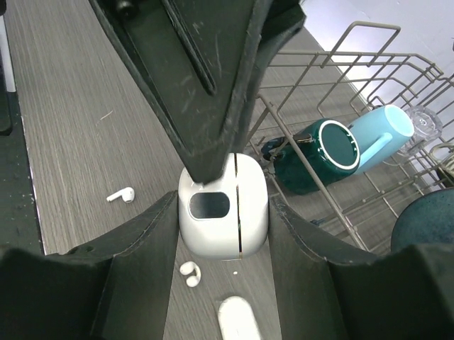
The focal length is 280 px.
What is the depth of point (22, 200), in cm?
29.6
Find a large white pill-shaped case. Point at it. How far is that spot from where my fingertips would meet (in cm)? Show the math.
Where the fingertips would meet: at (222, 203), depth ≈ 14.9 cm
Large white pill-shaped case: at (223, 214), depth ≈ 12.9 cm
Ahead = object depth - fingertip depth = 12.9 - 14.9 = -2.0 cm
Right of the fingertips ≈ 0.0 cm
Down from the fingertips ≈ 0.3 cm
Total distance = √(ahead² + right² + down²) = √((-2.0)² + 0.0² + 0.3²) = 2.0 cm
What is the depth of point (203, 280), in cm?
32.3
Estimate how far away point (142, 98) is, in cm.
43.3
